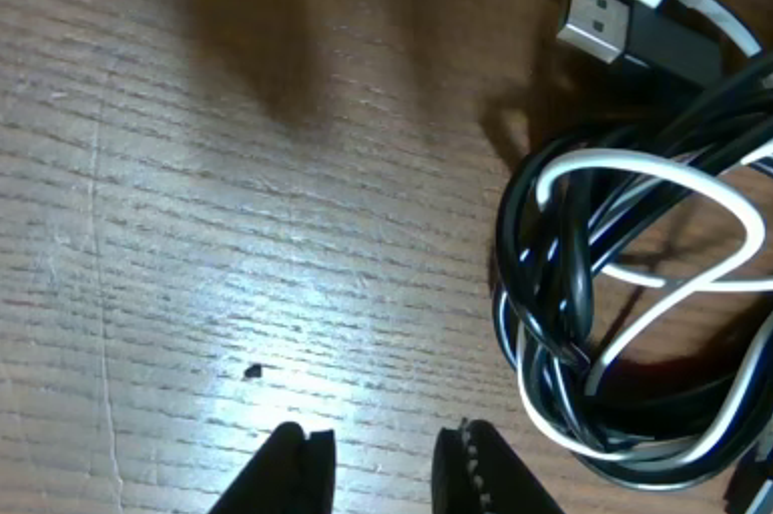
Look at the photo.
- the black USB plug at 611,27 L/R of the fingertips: right
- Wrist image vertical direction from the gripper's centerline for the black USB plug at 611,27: up
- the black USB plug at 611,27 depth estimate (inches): 4.8
